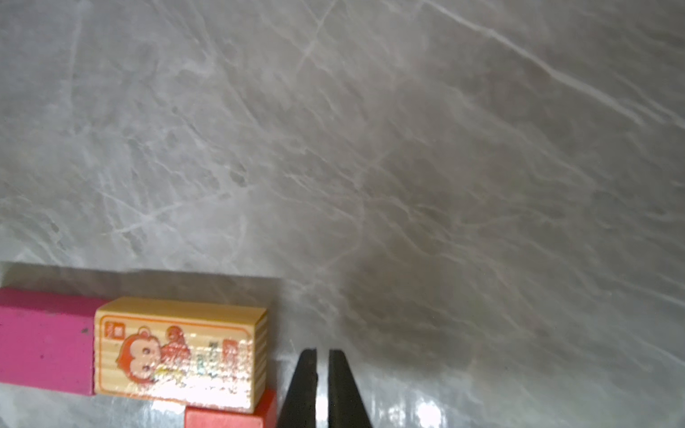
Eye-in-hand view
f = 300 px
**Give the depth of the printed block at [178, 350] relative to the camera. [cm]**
approximately 10.5 cm

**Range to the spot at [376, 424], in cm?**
approximately 11.8 cm

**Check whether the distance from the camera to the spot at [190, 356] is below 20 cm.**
yes

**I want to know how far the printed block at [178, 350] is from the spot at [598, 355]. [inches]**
approximately 5.7 in

